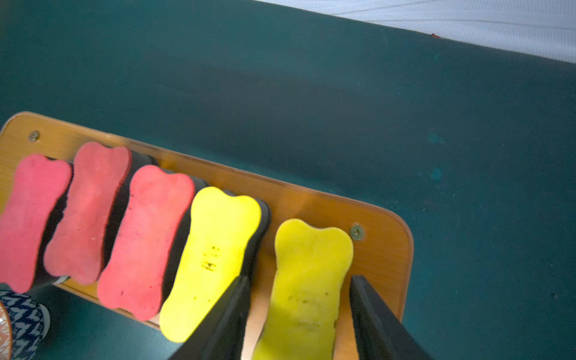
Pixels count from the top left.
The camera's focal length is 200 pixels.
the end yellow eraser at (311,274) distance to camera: 9.2 centimetres
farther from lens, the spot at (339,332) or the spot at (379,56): the spot at (379,56)
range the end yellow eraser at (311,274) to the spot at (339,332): 4.3 centimetres
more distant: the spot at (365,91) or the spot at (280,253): the spot at (365,91)
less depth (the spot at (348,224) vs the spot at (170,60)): the spot at (348,224)
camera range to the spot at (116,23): 35.9 centimetres
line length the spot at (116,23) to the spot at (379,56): 45.4 centimetres
